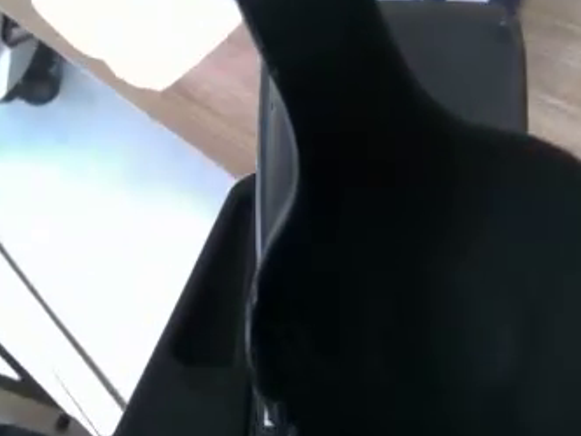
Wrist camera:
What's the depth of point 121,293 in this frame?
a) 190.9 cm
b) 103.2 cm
a) 190.9 cm
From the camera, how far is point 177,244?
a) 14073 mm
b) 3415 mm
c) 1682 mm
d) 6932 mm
c) 1682 mm
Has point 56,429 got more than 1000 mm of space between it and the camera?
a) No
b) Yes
a) No
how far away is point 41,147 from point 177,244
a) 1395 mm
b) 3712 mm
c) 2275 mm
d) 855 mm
d) 855 mm
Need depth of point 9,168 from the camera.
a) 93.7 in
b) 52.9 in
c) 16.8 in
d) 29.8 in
a) 93.7 in
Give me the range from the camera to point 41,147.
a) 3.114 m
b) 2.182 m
b) 2.182 m
